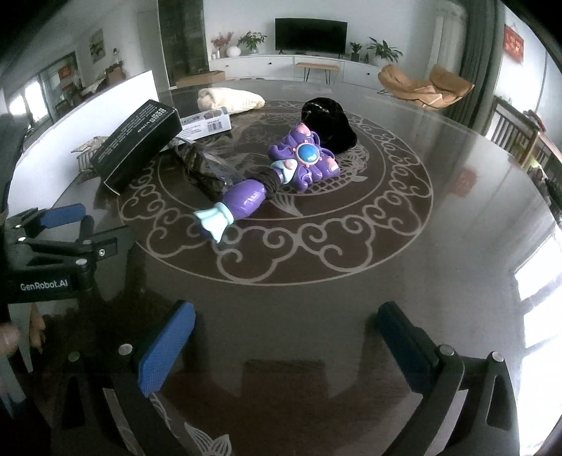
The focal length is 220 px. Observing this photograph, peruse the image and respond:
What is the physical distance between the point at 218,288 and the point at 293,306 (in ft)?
0.154

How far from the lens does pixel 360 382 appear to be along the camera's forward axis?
91 millimetres

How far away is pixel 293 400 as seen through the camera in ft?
0.286

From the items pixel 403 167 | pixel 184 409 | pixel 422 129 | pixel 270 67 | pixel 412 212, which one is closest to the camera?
pixel 184 409

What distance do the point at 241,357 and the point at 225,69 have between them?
3.252m

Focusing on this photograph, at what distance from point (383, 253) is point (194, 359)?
0.454ft

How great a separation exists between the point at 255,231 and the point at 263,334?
0.072m

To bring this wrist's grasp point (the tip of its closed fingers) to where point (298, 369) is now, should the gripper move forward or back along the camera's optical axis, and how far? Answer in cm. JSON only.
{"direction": "back", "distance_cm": 3.2}

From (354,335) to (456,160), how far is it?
310 millimetres

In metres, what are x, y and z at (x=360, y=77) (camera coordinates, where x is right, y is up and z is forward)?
(0.892, 1.902, 1.896)

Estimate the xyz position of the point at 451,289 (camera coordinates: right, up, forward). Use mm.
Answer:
(122, -38, 120)

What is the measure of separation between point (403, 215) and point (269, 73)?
2.881 m

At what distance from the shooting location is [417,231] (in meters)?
0.151

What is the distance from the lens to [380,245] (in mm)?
144

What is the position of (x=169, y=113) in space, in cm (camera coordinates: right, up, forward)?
(-10.7, 11.6, 15.4)

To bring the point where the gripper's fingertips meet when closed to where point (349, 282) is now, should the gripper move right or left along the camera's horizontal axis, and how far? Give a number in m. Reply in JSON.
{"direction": "right", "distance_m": 0.038}

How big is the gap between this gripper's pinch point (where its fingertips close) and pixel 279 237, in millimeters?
42

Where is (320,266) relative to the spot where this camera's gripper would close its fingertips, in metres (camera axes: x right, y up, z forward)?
(0.021, 0.019, 0.005)

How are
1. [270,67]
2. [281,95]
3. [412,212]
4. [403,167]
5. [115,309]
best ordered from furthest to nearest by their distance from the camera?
[270,67] > [281,95] > [403,167] > [412,212] > [115,309]

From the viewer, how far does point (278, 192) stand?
176mm

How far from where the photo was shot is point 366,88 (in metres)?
1.968

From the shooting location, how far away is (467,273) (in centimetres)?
12.6

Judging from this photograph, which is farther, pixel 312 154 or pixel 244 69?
pixel 244 69

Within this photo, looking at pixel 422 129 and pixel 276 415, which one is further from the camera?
pixel 422 129

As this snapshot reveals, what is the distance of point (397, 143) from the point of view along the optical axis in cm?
24.1

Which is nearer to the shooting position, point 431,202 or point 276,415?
point 276,415

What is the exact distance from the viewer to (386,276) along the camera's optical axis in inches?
5.08
